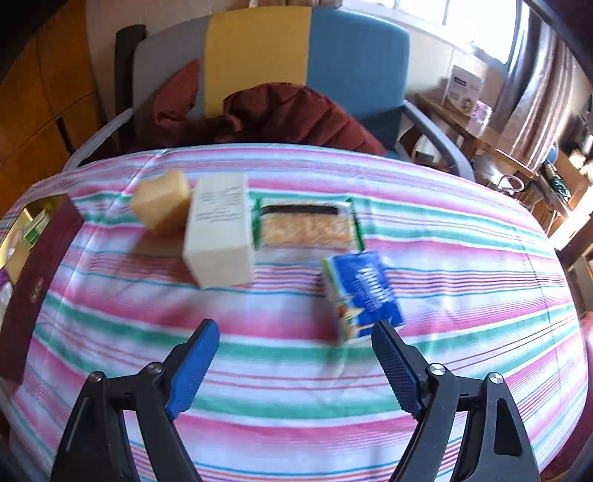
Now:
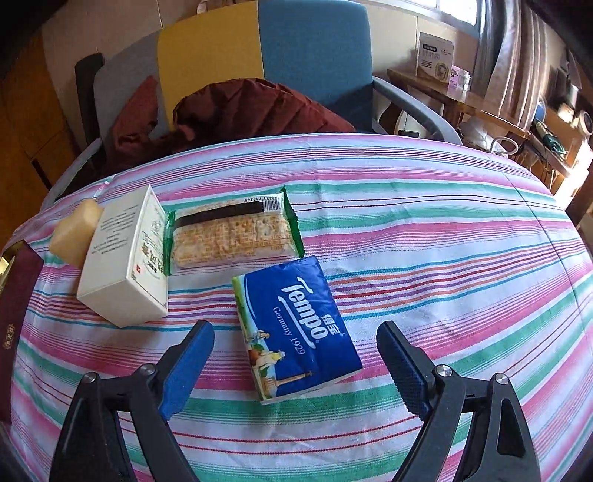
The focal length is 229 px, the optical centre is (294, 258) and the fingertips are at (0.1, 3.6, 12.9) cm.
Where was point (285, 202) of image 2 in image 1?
[352, 211]
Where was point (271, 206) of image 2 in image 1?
[343, 212]
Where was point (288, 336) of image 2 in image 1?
[363, 300]
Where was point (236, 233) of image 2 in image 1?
[318, 226]
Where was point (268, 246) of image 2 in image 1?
[340, 240]
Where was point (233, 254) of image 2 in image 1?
[315, 241]
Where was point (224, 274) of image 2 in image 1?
[304, 255]
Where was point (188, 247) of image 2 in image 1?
[278, 230]
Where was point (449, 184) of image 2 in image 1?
[461, 215]
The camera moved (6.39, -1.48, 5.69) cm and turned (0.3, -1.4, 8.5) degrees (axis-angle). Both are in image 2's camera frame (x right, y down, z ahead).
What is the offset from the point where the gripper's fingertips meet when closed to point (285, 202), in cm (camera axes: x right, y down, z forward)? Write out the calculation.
Same point in image 1: (352, 211)
Lens distortion: small
Without the rotation = (352, 211) rotated by (-0.3, 1.4, -8.5) degrees = (350, 203)
Parallax in x = 350 - 285 = 65 px
Pixels from centre = 350 - 294 = 56 px
Depth = (focal length * move right - pixels from centre * move ahead) / parallax = (229 * 6.39 - 56 * 5.69) / 65 = (1463.31 - 318.64) / 65 = 1144.67 / 65 = 17.6 cm
Right of the camera = (x - centre x) * depth / focal length = (285 - 294) * 17.6 / 229 = -0.7 cm
Down from the camera = (y - centre y) * depth / focal length = (202 - 258) * 17.6 / 229 = -4.3 cm
From the fingertips = (right, down, depth) - fingertips = (-0.7, -4.3, 17.6) - (0.1, 3.6, 12.9) = (-0.8, -7.9, 4.7) cm
If I closed now, would that point be between the fingertips? no
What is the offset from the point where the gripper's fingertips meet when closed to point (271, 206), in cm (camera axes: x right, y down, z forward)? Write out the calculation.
Same point in image 1: (343, 212)
Lens distortion: small
Without the rotation = (343, 212) rotated by (-0.3, 1.4, -8.5) degrees = (342, 206)
Parallax in x = 342 - 271 = 71 px
Pixels from centre = 342 - 294 = 48 px
Depth = (focal length * move right - pixels from centre * move ahead) / parallax = (229 * 6.39 - 48 * 5.69) / 71 = (1463.31 - 273.12) / 71 = 1190.19 / 71 = 16.8 cm
Right of the camera = (x - centre x) * depth / focal length = (271 - 294) * 16.8 / 229 = -1.7 cm
Down from the camera = (y - centre y) * depth / focal length = (206 - 258) * 16.8 / 229 = -3.8 cm
From the fingertips = (right, down, depth) - fingertips = (-1.7, -3.8, 16.8) - (0.1, 3.6, 12.9) = (-1.8, -7.4, 3.9) cm
If I closed now, would that point be between the fingertips? no
